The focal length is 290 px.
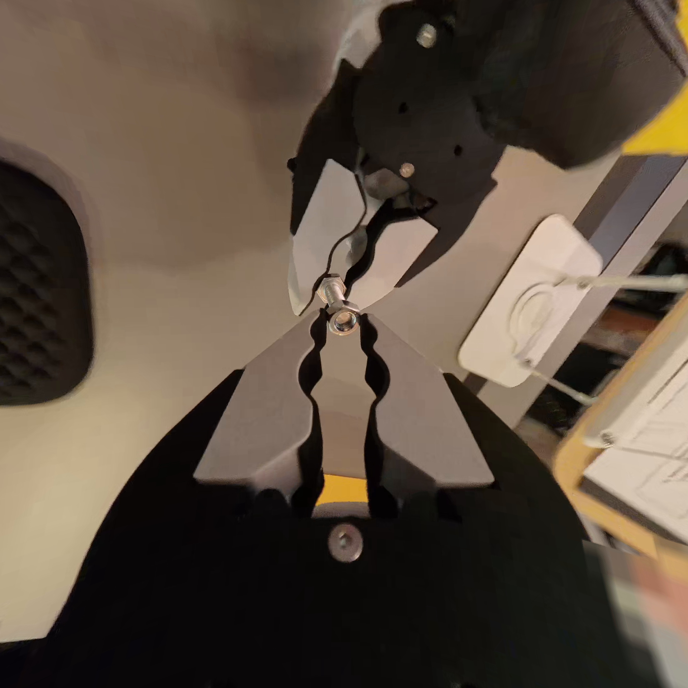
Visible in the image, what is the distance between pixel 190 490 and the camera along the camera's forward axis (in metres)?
0.061

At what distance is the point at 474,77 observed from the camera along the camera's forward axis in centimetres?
6.1

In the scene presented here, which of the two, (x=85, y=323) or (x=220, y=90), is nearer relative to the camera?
(x=220, y=90)

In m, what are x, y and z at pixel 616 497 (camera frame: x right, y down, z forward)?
(0.262, 0.148, 0.278)

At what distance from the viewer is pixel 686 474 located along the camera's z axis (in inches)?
10.23

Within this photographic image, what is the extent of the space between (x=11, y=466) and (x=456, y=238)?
0.425m

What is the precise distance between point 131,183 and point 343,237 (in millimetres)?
185

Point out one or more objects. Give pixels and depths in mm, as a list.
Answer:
- nut (329, 287): 167 mm

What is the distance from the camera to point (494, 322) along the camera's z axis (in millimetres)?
401

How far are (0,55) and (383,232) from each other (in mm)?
256

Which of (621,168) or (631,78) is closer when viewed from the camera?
(631,78)

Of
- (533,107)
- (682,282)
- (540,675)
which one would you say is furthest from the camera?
(682,282)

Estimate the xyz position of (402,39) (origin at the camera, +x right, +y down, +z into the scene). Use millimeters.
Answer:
(21, -111, 105)

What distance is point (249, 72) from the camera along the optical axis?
0.216m

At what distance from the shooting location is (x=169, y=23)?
19.2cm

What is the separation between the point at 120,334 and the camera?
257mm

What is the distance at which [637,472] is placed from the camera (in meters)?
0.271

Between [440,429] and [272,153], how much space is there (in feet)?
0.851
